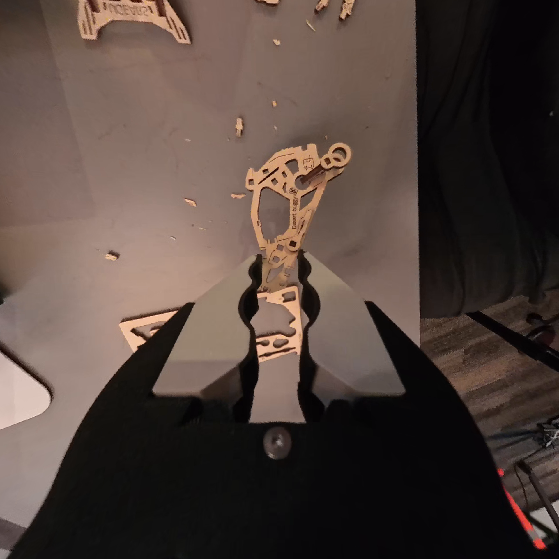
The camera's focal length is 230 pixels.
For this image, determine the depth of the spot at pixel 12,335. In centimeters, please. 19.7 cm
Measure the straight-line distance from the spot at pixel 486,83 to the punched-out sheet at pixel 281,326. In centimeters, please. 28.9 cm
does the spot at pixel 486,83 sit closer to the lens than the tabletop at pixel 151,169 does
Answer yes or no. no
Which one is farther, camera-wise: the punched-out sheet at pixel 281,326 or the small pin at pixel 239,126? the punched-out sheet
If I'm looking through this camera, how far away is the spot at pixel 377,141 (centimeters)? 19.0 cm
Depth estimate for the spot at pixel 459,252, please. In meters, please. 0.268 m
